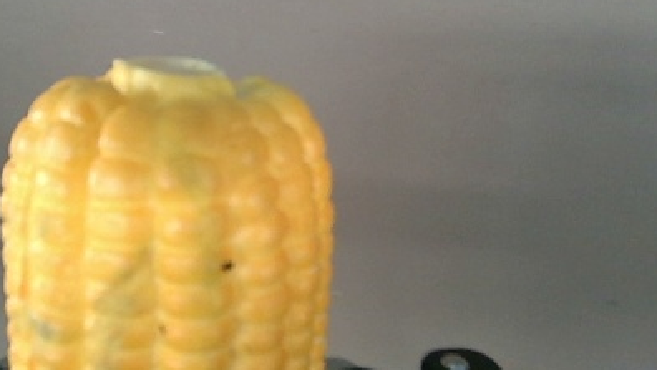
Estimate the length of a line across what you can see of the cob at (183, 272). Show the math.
Physical span: about 4.6 cm
Edge pixels: (5, 272), (330, 272)
Span in the image = 330 - 5 = 325 px
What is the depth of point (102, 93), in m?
0.091
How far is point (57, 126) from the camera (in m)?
0.087
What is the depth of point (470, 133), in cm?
32.3
